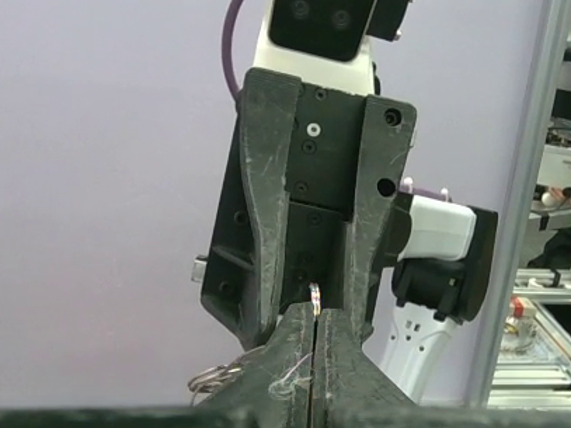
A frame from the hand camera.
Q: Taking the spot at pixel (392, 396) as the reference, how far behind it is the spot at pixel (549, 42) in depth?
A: With the spot at pixel (392, 396) set to zero depth, the spot at pixel (549, 42) sits at 24.8 inches.
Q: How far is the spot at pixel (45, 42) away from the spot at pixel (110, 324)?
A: Measured point to point, the spot at pixel (45, 42) and the spot at pixel (110, 324) are 15.8 inches apart.
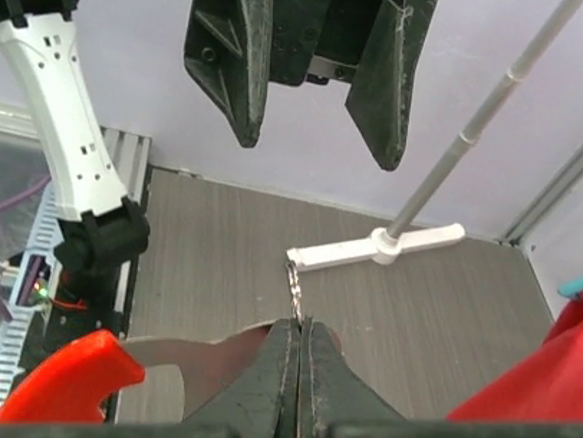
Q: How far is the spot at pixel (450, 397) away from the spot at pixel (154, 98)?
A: Measured point to point, the spot at pixel (450, 397) and the spot at pixel (154, 98) are 24.4 inches apart.
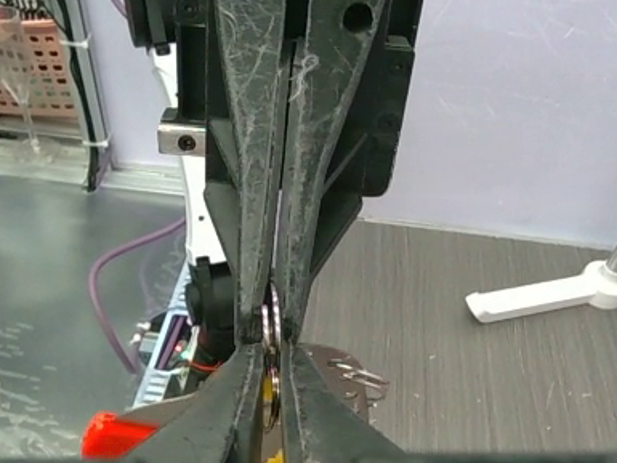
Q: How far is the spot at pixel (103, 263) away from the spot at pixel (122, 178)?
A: Measured point to point, the spot at pixel (103, 263) and the spot at pixel (122, 178) are 6.8 inches apart.
